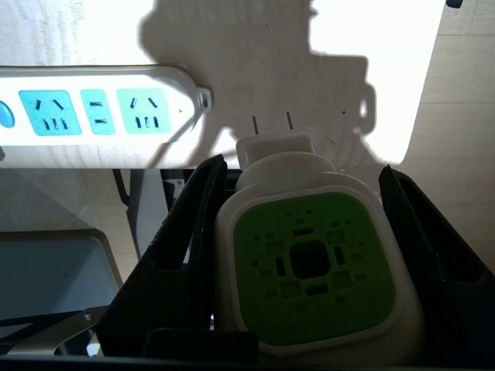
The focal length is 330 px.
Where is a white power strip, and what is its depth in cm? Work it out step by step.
Location: (75, 107)
Edge pixels: (79, 68), (79, 145)
Size in pixels = 145 − 68 = 77 px
True size ≈ 6.1 cm
Distance from the camera = focal length × true size / size in pixels = 330 × 6.1 / 77 = 26.1 cm
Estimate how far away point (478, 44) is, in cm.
95.3
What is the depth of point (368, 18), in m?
0.240
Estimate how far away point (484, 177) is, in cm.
119.5
